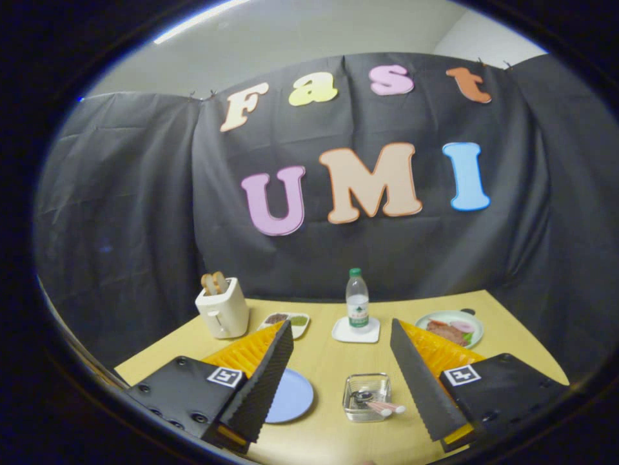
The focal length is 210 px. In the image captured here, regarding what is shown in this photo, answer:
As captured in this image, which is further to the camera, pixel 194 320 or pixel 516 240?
pixel 194 320

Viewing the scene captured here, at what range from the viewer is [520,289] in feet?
1.600

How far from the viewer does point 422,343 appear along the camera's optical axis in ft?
0.308

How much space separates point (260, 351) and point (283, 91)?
1.156 metres

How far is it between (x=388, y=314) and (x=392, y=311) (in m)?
0.023

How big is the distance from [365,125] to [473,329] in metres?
0.888

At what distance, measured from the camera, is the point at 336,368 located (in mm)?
415

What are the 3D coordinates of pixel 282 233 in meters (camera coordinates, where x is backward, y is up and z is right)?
(-0.891, -0.004, -0.114)

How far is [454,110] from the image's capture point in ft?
1.805

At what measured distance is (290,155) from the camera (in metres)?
0.841

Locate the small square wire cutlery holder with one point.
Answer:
[367,397]

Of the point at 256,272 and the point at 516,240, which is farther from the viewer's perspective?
the point at 256,272

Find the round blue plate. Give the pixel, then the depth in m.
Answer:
(291,395), 0.324 m

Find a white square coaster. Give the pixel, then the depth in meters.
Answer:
(355, 332), 0.549 meters

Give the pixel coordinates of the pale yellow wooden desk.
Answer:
(329, 439)

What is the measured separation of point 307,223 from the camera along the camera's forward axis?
84.6 cm

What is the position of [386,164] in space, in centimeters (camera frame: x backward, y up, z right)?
(-70.8, 29.4, 27.5)

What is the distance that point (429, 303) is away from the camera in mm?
626

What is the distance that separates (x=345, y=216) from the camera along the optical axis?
2.599 ft

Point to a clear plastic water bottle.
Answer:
(356, 298)

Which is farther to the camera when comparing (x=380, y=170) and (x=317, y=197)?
(x=317, y=197)

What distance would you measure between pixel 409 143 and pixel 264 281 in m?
0.917

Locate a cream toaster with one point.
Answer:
(223,310)
